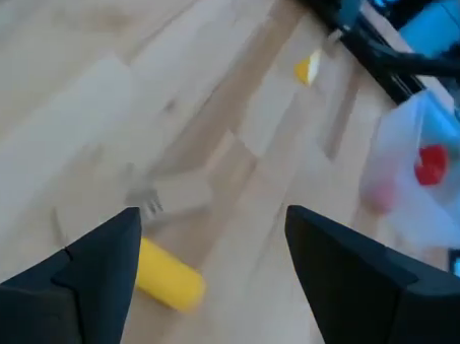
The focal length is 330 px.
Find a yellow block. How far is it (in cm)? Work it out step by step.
Position in the image: (170, 281)
Edges: (154, 296), (178, 260)
Size in pixels = √((178 - 154)² + (296 - 260)²) = 43 px
Real size ≈ 2.8 cm
Depth = focal length · real size / size in pixels = 330 · 2.8 / 43 = 21.5 cm
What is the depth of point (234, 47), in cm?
37.1
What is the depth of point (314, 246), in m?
0.09
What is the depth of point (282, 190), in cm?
33.6
